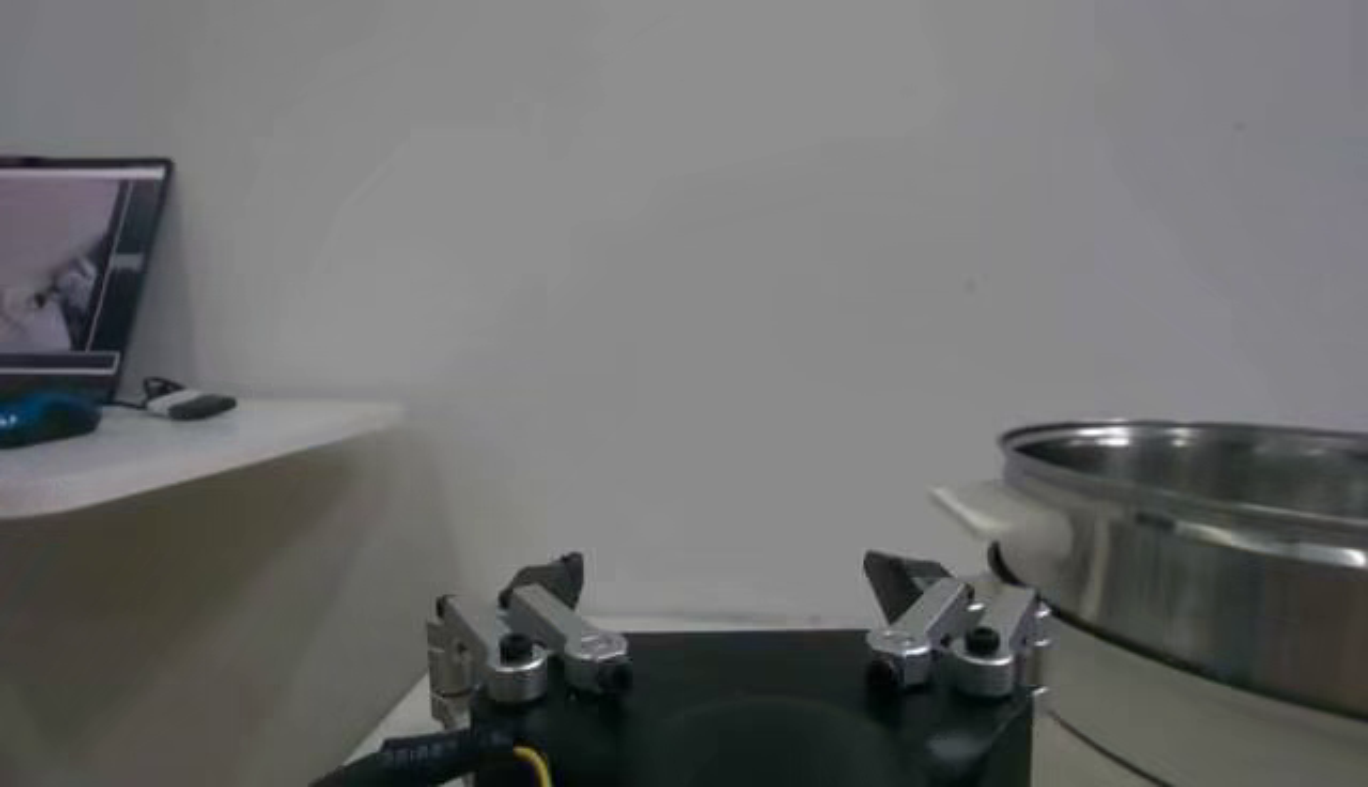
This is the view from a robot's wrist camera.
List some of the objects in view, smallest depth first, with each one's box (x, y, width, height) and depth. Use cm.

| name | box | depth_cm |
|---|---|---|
| stainless steel pot | [934, 421, 434, 298] | 26.8 |
| blue computer mouse | [0, 391, 100, 58] | 41.1 |
| laptop screen | [0, 160, 171, 240] | 65.4 |

